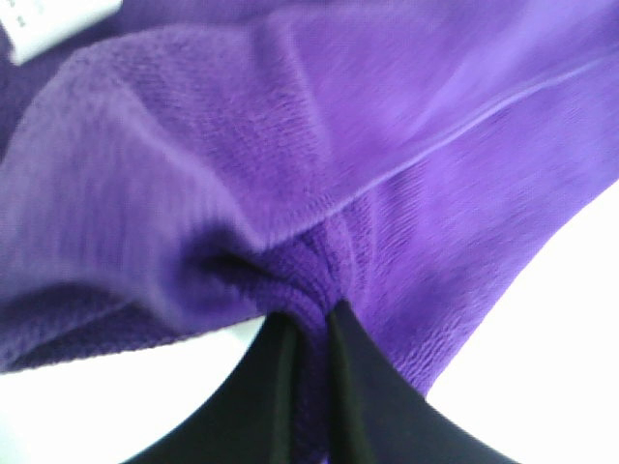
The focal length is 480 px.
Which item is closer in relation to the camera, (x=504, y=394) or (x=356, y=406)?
(x=356, y=406)

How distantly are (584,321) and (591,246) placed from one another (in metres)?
0.039

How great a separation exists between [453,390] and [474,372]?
0.044 ft

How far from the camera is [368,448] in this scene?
0.202 ft

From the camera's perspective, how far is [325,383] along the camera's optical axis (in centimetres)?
10.2

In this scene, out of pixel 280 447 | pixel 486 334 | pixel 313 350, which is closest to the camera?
pixel 280 447

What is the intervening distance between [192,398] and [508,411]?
155 millimetres

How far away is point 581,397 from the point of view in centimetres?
25.5

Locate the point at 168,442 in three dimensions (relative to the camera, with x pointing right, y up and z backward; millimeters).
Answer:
(-18, -31, -64)

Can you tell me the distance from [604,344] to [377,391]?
236 millimetres

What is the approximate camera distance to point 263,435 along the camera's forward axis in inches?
2.55

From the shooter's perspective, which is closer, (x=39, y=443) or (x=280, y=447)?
(x=280, y=447)

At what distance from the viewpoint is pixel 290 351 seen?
0.304 ft

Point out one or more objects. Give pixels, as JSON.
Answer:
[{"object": "white label", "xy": [44, 24]}]

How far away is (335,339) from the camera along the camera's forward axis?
0.096m

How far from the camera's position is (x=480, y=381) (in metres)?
0.221

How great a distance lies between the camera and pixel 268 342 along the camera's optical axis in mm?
95

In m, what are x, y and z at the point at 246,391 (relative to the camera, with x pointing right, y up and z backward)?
(-0.010, -0.029, -0.078)
